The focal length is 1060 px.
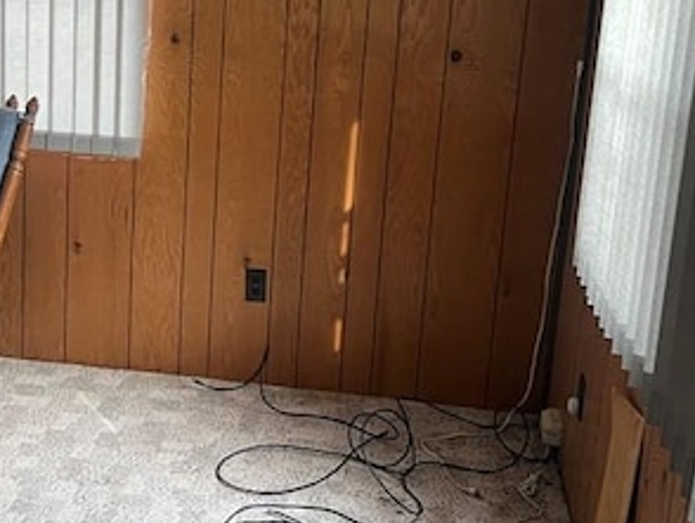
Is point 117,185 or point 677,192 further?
point 117,185

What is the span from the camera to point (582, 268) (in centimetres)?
281

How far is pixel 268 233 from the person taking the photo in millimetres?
3356

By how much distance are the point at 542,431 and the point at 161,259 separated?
49.7 inches

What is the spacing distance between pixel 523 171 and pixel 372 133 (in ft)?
1.53

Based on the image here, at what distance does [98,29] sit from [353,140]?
0.86 meters

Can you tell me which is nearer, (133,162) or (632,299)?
(632,299)

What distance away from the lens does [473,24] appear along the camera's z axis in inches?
124

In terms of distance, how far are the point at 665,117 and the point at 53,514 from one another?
1720 mm

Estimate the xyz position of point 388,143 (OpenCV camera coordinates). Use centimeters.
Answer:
(12, -36, 326)

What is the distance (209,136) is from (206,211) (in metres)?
0.25

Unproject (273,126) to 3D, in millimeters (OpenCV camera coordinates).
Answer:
(-229, -415, 3253)

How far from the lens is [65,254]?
341 cm

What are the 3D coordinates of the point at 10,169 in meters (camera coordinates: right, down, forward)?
(-0.97, -0.26, 2.96)

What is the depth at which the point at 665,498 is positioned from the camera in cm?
211

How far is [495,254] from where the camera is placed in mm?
3352

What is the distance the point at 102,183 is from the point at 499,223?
125 centimetres

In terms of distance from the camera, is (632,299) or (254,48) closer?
(632,299)

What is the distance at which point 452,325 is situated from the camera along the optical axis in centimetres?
343

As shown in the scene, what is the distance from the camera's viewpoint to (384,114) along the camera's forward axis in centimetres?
323

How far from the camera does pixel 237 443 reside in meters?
3.12
